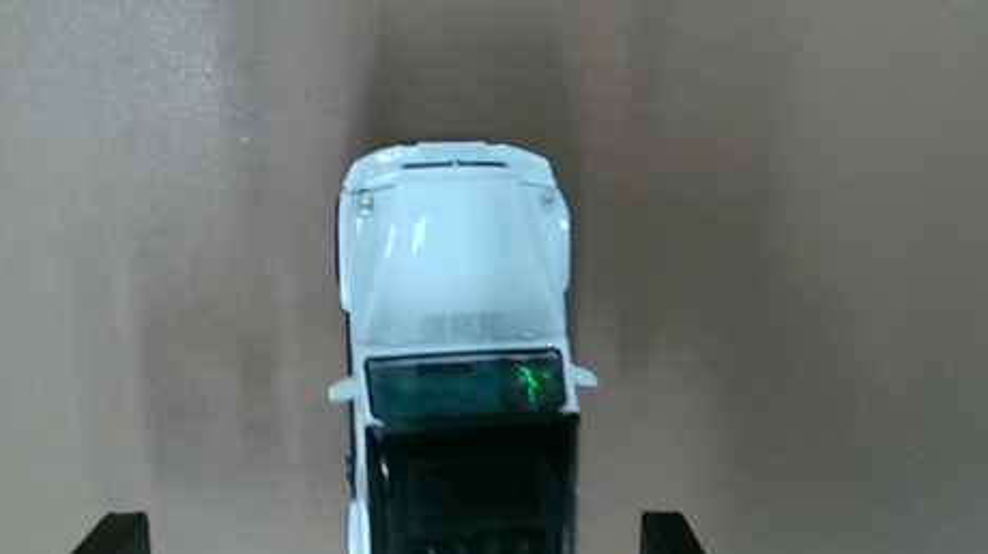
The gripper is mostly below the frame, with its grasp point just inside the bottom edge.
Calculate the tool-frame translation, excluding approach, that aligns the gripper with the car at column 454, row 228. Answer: 11 millimetres to the right, 59 millimetres up
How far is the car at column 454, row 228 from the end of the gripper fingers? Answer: 61 millimetres
